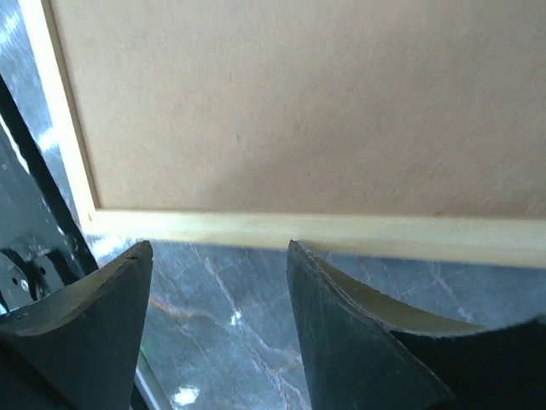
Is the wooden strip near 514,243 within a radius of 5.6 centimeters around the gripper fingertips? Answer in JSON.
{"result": false}
